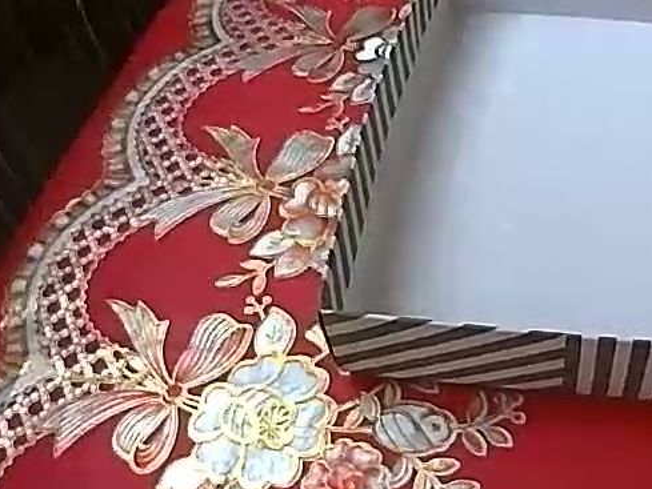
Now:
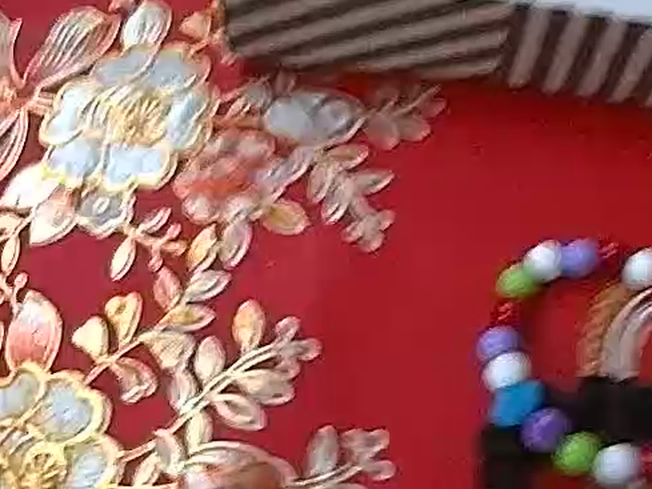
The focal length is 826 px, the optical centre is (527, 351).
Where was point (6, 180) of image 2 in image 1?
[161, 469]
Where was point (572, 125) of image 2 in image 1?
[638, 428]
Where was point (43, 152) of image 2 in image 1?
[191, 447]
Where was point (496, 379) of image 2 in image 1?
out of view
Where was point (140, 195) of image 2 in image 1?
out of view
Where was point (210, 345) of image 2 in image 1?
out of view
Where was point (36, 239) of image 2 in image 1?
out of view
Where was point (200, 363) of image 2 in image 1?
out of view
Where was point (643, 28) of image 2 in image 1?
out of view
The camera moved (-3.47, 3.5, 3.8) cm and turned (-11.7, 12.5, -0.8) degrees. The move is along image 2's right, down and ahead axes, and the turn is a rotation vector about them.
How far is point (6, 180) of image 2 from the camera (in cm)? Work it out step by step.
Same point in image 1: (161, 469)
Lens distortion: too large to triangulate
Depth by eye ≈ 19.1 cm
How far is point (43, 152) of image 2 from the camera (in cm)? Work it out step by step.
Same point in image 1: (191, 447)
Lens distortion: too large to triangulate
Depth by eye ≈ 19.6 cm
